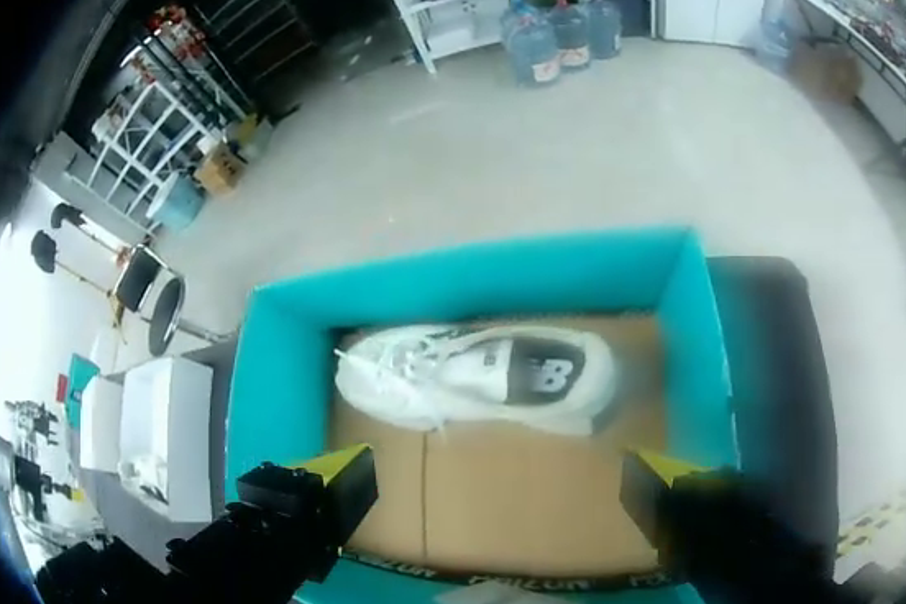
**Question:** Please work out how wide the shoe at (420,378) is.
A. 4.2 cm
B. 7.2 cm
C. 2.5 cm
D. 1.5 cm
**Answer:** B

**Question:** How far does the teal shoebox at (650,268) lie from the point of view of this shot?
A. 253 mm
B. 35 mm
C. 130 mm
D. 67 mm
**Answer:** A

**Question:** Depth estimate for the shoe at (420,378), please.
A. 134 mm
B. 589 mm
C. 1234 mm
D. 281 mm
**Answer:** D

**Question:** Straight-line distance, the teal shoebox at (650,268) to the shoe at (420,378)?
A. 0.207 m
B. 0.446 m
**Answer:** A

